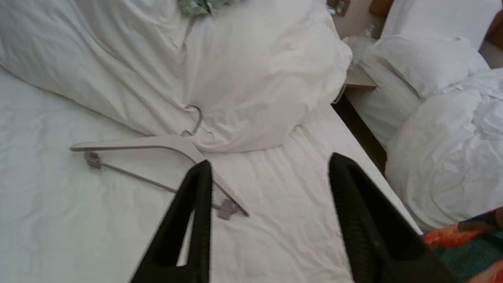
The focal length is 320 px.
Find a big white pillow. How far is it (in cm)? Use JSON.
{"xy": [202, 69], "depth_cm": 78.2}
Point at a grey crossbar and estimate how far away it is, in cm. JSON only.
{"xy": [138, 177], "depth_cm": 75.5}
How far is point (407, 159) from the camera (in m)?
1.374
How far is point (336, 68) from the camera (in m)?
1.067
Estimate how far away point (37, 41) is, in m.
0.766
